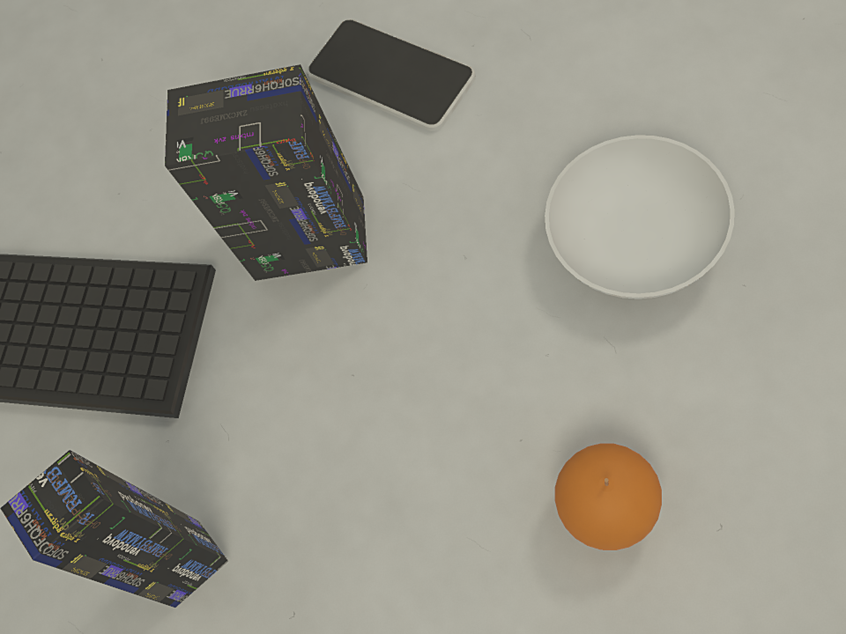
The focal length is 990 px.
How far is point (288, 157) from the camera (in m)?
0.660
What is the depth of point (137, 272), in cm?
82.2
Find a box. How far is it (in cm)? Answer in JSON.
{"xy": [112, 532], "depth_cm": 58.3}
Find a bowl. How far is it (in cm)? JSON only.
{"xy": [639, 217], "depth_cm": 76.9}
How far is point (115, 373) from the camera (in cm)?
79.0
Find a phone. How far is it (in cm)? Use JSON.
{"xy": [391, 74], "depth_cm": 86.6}
